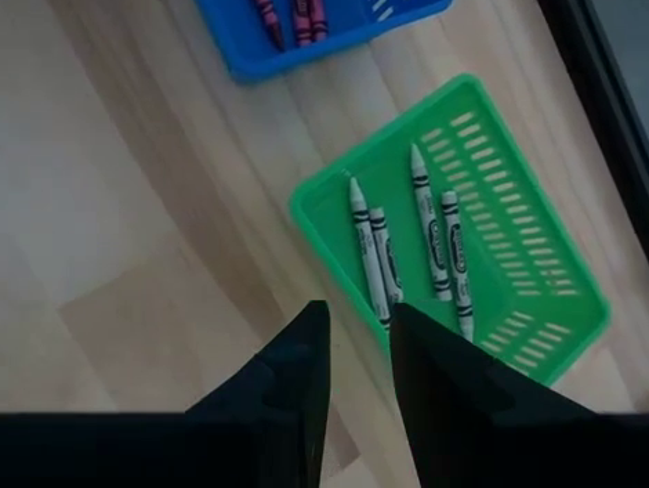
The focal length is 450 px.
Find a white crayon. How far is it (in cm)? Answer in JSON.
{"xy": [417, 163], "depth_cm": 25.6}
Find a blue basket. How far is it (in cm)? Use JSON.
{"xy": [365, 11], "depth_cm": 25.3}
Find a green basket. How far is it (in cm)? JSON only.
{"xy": [540, 303], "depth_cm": 26.3}
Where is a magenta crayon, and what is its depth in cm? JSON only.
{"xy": [276, 22], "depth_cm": 23.3}
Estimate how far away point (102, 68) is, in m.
0.216
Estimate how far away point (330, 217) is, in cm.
24.6
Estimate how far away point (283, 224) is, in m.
0.242
